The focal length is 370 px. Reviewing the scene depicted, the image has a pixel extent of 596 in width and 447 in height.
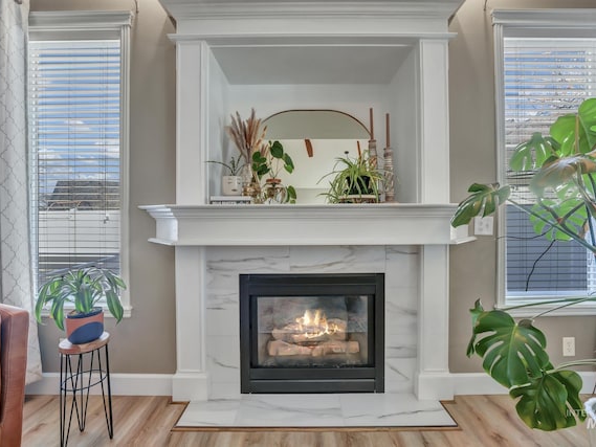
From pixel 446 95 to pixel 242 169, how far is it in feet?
4.09

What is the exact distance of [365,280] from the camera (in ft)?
7.03

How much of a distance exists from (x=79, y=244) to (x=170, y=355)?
0.90 meters

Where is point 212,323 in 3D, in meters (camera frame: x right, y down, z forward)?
(-0.50, 0.59, 2.16)

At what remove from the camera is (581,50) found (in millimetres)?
2261

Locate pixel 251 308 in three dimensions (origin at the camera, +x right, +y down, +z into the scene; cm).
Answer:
(-27, 50, 218)

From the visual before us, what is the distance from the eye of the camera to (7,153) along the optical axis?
2.13m

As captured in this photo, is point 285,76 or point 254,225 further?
point 285,76

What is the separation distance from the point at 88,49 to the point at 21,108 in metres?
0.53

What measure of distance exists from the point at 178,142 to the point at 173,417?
1.49 m

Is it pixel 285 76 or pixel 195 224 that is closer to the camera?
pixel 195 224

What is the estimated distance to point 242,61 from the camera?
7.21 feet

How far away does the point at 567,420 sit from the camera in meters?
1.11

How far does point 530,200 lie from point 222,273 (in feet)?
6.40

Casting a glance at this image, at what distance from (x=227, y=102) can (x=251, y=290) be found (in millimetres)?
1261

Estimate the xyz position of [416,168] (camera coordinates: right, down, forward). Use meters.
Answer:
(0.67, -0.31, 2.06)

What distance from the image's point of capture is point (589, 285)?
2.30 m

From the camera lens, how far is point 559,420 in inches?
43.7

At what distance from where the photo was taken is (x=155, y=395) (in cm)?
225

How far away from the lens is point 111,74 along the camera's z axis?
2313mm
